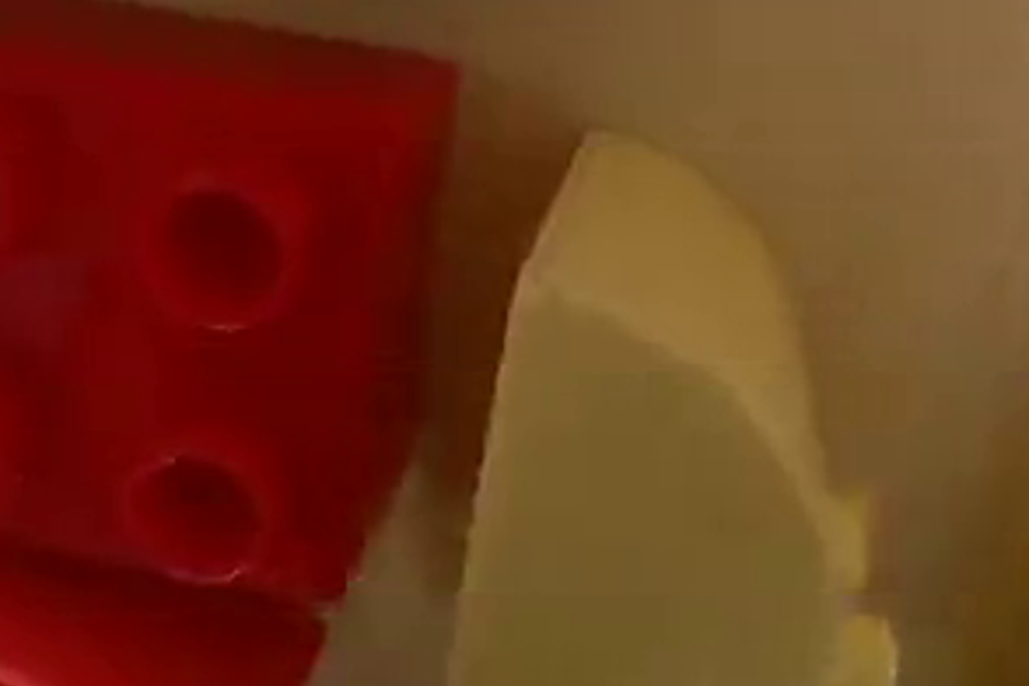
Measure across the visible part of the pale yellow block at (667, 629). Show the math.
Physical span: about 2.3 cm
Edges: (464, 584), (860, 672)
Span in pixels = sqrt((860 - 464)^2 + (672 - 584)^2) = 406 px
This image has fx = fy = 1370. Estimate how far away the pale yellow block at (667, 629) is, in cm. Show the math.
Depth = focal length * physical span / span in pixels = 1370 * 2.3 / 406 = 7.8 cm
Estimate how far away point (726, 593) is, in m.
0.07
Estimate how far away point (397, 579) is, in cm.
10.8
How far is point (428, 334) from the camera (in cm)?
9.9
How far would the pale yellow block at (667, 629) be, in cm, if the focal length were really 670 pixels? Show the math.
Depth = focal length * physical span / span in pixels = 670 * 2.3 / 406 = 3.8 cm
